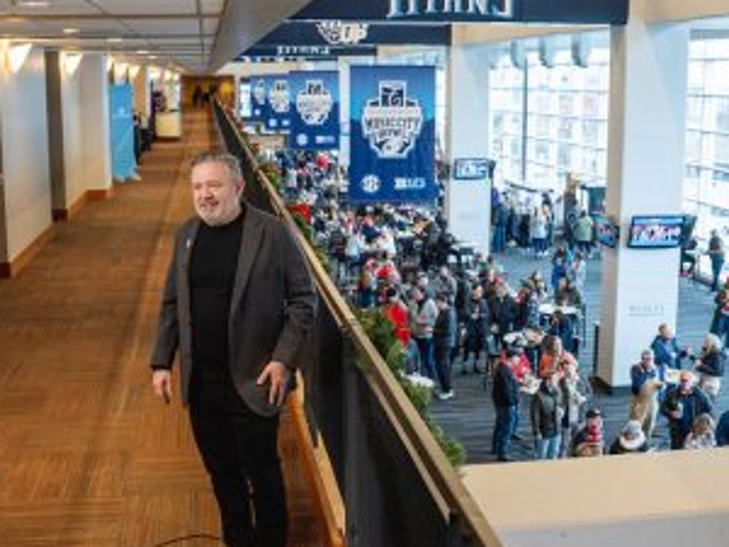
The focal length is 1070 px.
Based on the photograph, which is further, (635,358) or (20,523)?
(635,358)

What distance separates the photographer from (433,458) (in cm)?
213

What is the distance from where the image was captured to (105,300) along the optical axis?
9.25 metres

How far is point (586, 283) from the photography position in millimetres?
22043

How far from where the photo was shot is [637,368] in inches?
455

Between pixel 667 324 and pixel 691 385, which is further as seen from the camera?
pixel 667 324

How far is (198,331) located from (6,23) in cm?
488

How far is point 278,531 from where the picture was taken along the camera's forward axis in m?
3.59

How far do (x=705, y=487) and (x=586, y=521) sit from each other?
560 millimetres

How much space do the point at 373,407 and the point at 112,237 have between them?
10.9 meters

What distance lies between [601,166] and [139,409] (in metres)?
21.9

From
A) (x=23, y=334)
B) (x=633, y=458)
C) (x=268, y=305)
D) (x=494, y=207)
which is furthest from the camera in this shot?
(x=494, y=207)

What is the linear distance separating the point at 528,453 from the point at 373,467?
867 cm

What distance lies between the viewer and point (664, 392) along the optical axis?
11.4m

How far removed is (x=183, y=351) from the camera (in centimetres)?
354

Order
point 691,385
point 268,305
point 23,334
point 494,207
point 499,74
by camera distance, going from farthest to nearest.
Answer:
point 499,74, point 494,207, point 691,385, point 23,334, point 268,305

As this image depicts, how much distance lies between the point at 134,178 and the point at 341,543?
18.7 meters

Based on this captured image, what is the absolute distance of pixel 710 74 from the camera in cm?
2144

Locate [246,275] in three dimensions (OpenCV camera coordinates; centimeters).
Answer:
(-38, 1, 342)

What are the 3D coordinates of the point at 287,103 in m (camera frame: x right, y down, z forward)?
(-1.34, -2.97, 18.57)

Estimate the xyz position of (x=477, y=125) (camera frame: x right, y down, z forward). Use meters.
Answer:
(1.99, -2.62, 18.84)

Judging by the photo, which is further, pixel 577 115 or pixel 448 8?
pixel 577 115

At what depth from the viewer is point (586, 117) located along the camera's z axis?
26.2 m
